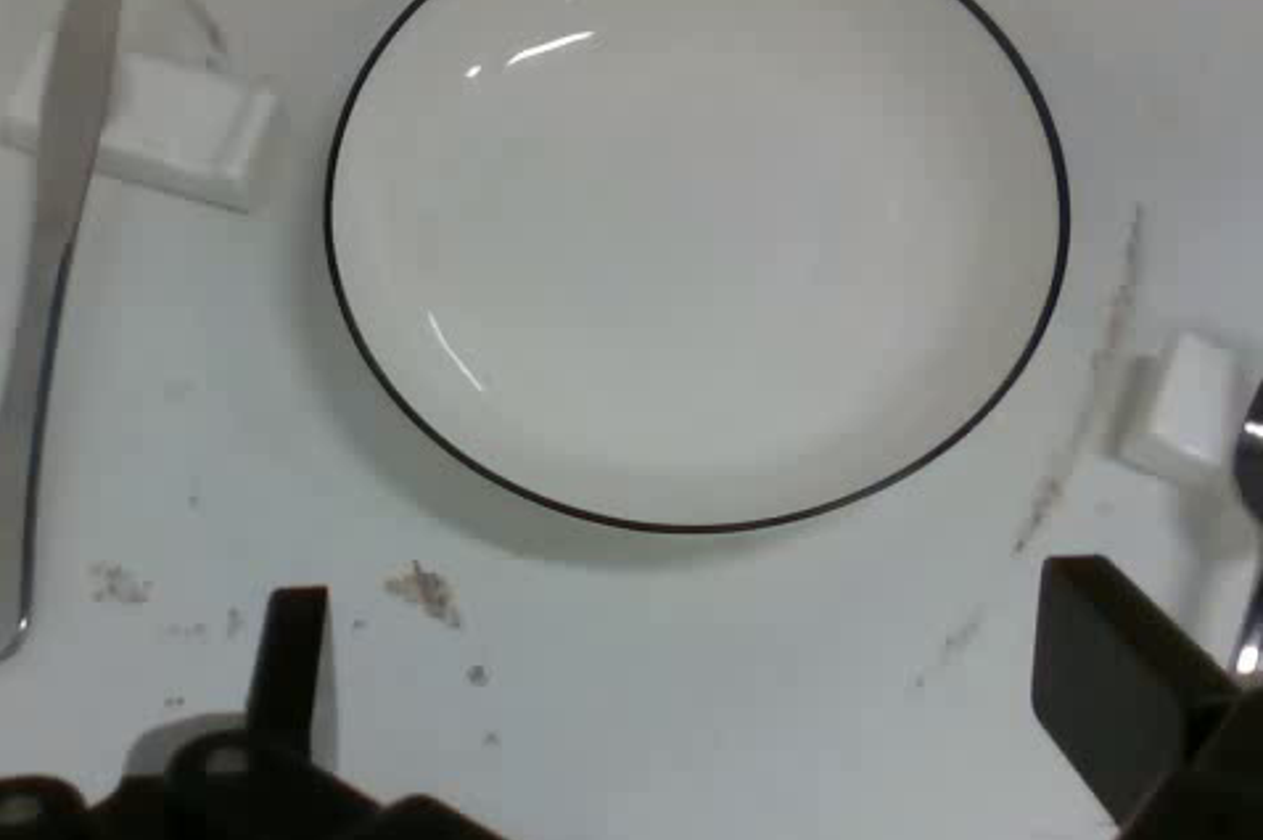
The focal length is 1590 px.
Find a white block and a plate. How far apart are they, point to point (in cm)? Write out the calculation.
White block: pixel (1185, 426), depth: about 39.0 cm
Plate: pixel (696, 215), depth: about 42.8 cm
Gap in the image plane: about 12.5 cm
Depth gap = 42.8 - 39.0 = 3.8 cm
Straight-line distance = sqrt(gap in the image plane^2 + depth gap^2) = sqrt(12.5^2 + 3.8^2) = 13.1 cm
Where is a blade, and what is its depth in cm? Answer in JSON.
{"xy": [85, 48], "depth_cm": 46.0}
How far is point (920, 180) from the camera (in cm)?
42.4
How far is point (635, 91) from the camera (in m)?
0.44
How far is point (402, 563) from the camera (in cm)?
40.1
